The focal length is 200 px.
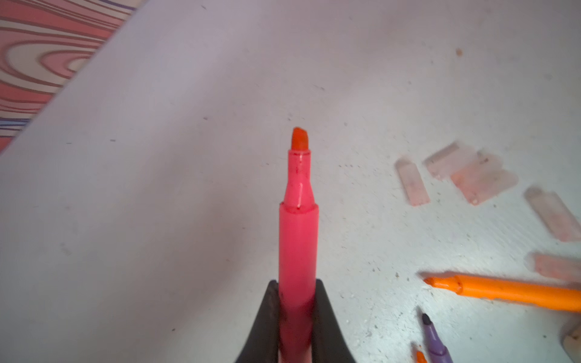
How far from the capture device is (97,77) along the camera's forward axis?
0.307 m

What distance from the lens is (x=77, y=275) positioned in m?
0.254

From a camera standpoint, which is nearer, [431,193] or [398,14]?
[431,193]

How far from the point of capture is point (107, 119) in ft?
0.944

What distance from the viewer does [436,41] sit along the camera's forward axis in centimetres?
21.5

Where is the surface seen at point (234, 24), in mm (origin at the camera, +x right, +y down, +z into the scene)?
(-78, -192, 272)

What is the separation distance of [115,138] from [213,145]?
152 mm

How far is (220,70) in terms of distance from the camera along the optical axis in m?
0.263

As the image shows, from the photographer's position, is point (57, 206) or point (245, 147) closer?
point (245, 147)

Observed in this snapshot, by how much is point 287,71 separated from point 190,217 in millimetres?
198

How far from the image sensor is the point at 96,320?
0.782ft

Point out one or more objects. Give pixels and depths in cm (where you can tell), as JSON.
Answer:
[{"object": "pale worktop", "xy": [158, 188], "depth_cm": 25.2}, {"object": "neon pink pen", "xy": [297, 251]}]

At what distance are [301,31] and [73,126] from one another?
1.151ft

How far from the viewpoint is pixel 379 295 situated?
0.187 m

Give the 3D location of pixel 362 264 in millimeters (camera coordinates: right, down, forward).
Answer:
(66, 77, 194)

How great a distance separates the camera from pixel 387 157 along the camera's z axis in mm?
205

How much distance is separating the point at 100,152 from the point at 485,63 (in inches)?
18.47
